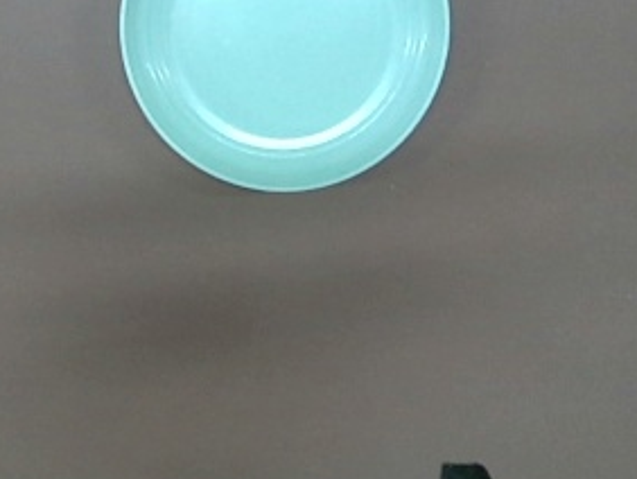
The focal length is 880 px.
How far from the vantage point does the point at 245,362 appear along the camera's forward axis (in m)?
0.595

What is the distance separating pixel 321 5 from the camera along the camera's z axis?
1.738ft

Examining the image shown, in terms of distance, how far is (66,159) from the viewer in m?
0.546

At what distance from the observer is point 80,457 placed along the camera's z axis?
60.1 centimetres

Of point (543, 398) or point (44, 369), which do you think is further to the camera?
point (543, 398)

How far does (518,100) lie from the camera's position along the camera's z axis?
56.6 cm

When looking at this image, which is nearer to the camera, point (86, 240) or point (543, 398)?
point (86, 240)

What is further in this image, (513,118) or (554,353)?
(554,353)

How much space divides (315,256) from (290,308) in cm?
3.9

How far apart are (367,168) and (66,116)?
195mm

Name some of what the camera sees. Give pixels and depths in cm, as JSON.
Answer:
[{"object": "green plate", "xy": [283, 28], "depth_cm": 53.1}]

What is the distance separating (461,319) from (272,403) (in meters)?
0.139

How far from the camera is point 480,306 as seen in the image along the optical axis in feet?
1.970

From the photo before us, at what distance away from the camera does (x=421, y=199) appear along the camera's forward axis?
1.894 ft

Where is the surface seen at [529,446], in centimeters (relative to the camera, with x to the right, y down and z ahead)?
(14.3, 14.0, 63.1)

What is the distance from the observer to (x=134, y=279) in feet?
1.874

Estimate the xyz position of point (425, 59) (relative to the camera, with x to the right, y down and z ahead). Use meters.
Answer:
(0.064, -0.110, 0.532)

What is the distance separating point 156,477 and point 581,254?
1.061 feet
